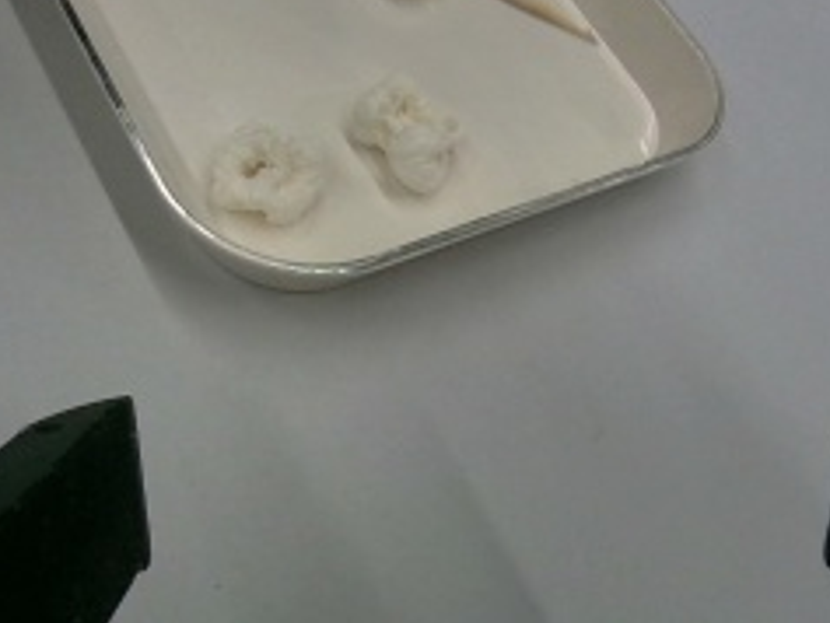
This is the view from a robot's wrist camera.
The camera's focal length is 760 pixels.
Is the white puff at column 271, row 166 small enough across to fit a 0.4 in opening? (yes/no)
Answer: no
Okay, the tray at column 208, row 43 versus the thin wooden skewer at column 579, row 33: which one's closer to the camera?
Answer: tray
